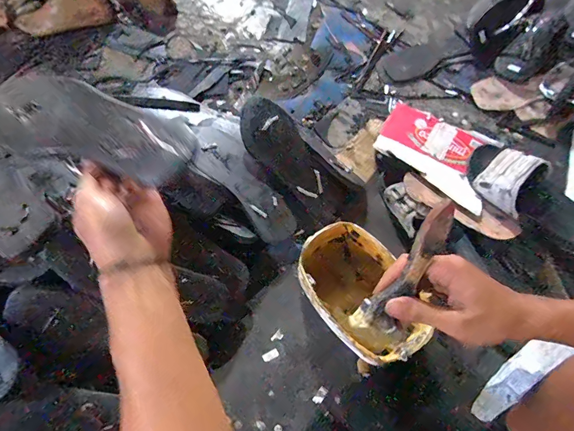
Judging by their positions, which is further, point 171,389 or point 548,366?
point 548,366

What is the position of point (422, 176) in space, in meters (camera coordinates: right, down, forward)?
(0.238, -0.069, 0.622)

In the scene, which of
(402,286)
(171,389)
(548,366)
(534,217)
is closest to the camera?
(171,389)

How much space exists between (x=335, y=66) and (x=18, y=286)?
28.21 inches

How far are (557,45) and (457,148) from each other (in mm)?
389

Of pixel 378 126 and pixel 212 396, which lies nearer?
pixel 212 396

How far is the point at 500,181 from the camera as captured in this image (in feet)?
2.017

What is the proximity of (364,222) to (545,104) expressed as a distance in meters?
0.504

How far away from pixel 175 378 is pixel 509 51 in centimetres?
96.4

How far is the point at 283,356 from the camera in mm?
532

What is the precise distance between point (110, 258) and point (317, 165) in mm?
405

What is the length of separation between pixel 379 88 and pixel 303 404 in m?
0.643

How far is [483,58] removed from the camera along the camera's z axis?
0.794 m

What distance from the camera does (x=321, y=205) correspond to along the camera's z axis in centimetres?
61.5

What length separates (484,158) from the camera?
0.695m

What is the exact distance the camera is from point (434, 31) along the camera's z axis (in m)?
0.847

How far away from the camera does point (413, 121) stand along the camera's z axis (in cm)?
72.6

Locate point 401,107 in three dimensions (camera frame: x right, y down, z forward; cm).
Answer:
(24.1, -22.8, 74.4)

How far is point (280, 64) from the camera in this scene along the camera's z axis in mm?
801

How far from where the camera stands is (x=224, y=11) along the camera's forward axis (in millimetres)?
874

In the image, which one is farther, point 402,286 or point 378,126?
point 378,126

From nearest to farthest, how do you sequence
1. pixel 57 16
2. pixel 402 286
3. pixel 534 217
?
1. pixel 402 286
2. pixel 534 217
3. pixel 57 16

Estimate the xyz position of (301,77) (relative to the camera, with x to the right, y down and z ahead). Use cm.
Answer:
(3.4, -31.0, 79.3)
